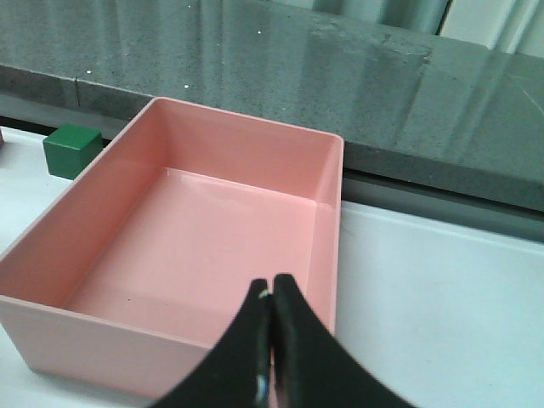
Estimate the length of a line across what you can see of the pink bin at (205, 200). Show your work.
Real size: about 23.5 cm
Edge pixels: (37, 221), (336, 286)
Size in pixels = sqrt((336 - 37)^2 + (286 - 221)^2) = 306 px
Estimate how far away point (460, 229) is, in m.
0.577
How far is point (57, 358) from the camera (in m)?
0.311
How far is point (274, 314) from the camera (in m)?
0.091
